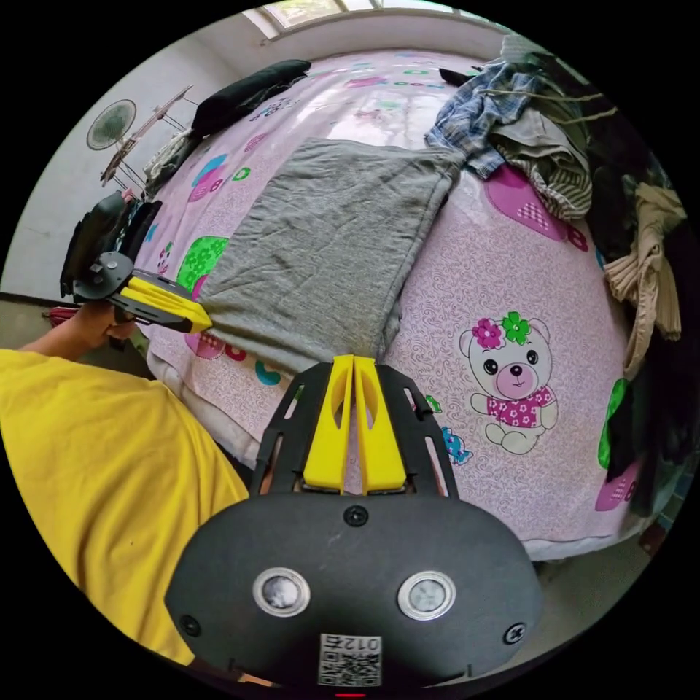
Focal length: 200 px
The real-world distance between pixel x=332, y=237 and pixel x=391, y=445 is approximately 22.6 cm.
The camera sees pixel x=332, y=237 at a depth of 21.3 cm.
Measured point to point, pixel x=364, y=329 and pixel x=214, y=408 are 24.2 cm apart.
Seen from the camera, pixel x=364, y=329 lies at a depth of 19.0 cm.
The real-world distance between pixel x=459, y=407 and pixel x=227, y=275 is approximately 32.2 cm.
The distance from the camera to pixel x=459, y=407 is 18.1 cm.
